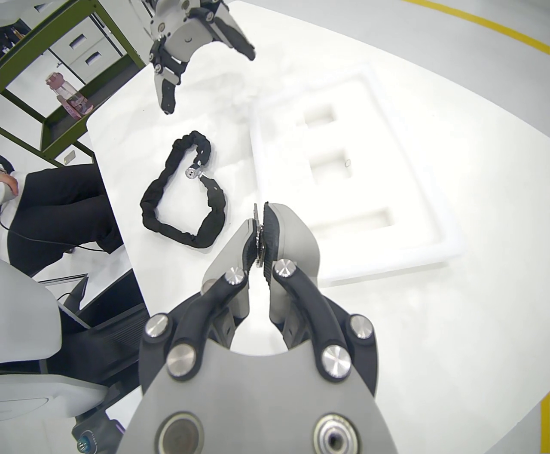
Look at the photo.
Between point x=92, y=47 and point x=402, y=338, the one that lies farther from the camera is point x=92, y=47.
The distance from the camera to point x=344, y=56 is 37.7 centimeters.
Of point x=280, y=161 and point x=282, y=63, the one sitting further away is point x=282, y=63.
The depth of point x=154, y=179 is 41.7 centimeters.
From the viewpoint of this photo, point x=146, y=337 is 6.7 centimeters away.
